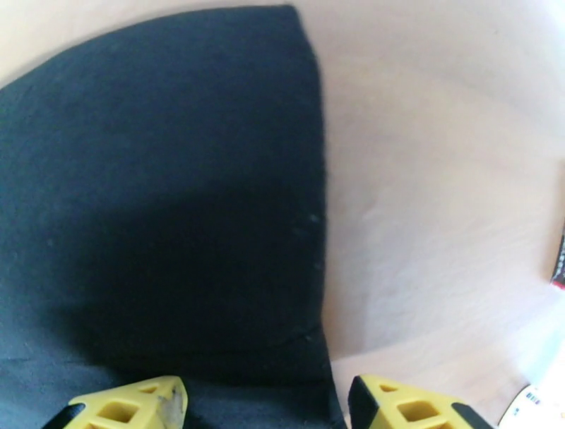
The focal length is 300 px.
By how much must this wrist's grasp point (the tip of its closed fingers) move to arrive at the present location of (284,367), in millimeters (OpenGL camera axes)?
(2, 2, -8)

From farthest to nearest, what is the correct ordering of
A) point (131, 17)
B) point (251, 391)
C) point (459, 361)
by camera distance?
point (459, 361), point (251, 391), point (131, 17)

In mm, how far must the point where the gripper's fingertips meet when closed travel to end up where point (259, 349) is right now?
13

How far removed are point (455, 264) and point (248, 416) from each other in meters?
0.101

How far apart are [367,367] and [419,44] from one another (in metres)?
0.123

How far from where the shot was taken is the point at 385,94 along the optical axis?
78 millimetres

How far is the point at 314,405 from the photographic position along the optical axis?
10.4 cm

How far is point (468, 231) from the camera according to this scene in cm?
9.9

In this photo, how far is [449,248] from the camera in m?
0.099

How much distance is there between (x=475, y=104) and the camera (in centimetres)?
8.5

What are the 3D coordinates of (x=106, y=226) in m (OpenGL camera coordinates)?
(-0.047, 0.002, -0.074)

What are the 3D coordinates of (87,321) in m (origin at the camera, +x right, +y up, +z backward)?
(-0.061, -0.028, -0.081)

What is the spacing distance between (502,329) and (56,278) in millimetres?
217

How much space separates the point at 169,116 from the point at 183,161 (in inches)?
0.50

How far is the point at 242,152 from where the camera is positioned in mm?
76

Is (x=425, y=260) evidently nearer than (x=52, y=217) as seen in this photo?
No

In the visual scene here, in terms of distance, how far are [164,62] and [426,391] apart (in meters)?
0.119

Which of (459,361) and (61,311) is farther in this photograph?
(459,361)

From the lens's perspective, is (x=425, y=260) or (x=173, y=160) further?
(x=425, y=260)

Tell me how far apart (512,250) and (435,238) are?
63mm

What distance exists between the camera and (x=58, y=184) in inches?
2.66

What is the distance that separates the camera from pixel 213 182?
0.077 metres

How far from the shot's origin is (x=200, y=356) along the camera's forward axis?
0.298ft

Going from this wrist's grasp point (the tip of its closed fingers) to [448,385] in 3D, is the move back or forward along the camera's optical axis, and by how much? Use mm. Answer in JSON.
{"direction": "forward", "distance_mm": 38}

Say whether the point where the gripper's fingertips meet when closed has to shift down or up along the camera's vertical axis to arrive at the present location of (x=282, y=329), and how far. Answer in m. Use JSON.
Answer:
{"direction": "up", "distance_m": 0.019}

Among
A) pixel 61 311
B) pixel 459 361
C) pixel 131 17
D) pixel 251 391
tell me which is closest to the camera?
pixel 131 17

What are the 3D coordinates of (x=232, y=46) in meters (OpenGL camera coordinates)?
(-0.011, 0.051, -0.067)
